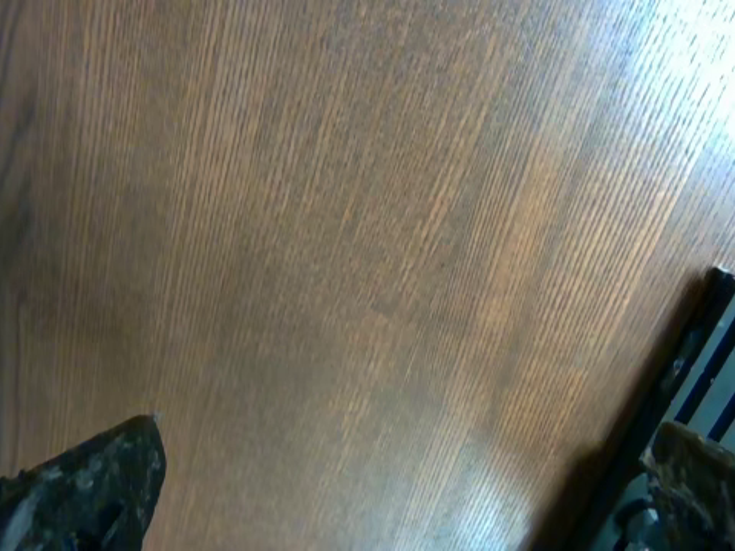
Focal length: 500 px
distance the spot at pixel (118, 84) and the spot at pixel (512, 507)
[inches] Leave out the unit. 11.7
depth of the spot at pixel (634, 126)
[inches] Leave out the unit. 8.1
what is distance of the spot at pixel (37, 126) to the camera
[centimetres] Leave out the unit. 23.5
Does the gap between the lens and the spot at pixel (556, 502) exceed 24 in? nope
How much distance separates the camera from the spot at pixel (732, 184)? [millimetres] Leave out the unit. 209
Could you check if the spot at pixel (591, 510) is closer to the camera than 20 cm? nope
